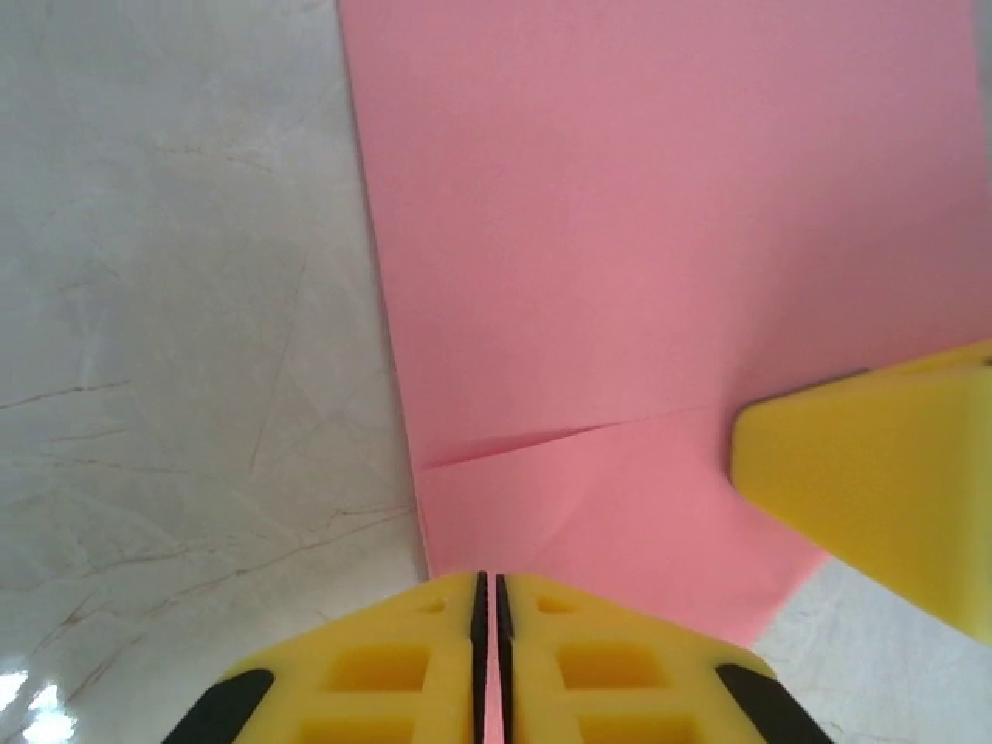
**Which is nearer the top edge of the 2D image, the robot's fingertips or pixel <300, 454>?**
pixel <300, 454>

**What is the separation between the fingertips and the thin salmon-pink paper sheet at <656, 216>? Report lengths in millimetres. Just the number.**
80

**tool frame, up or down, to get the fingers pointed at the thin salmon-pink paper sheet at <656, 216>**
up

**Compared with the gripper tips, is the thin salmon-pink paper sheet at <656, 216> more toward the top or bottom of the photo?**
top

